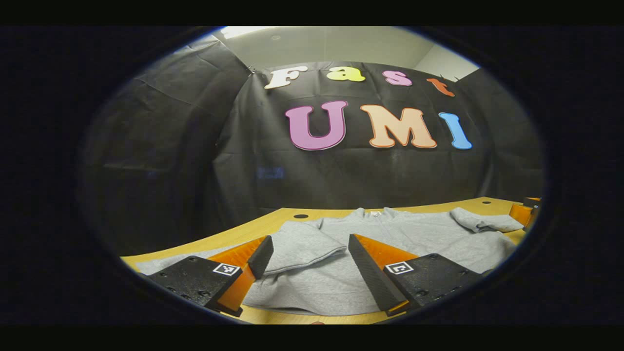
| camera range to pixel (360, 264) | 9.9 centimetres |
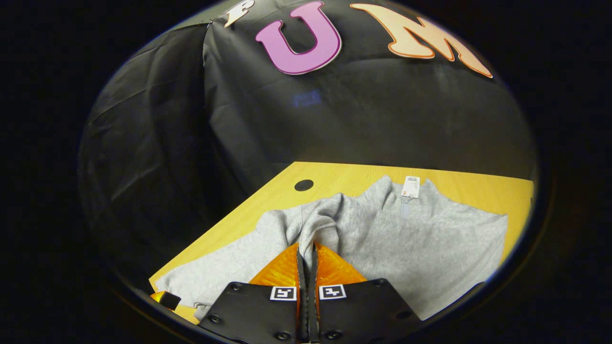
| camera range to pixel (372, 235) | 20.2 centimetres |
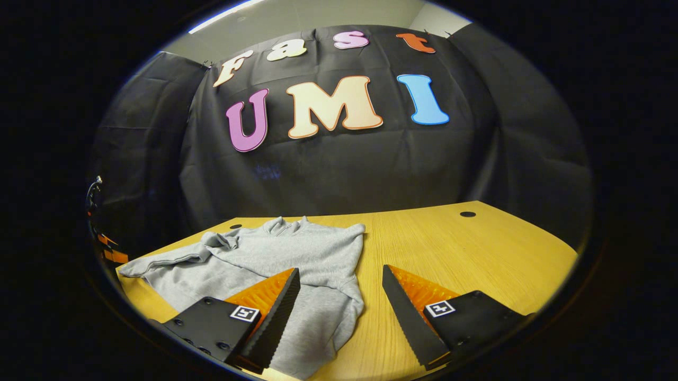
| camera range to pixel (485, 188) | 58.1 centimetres |
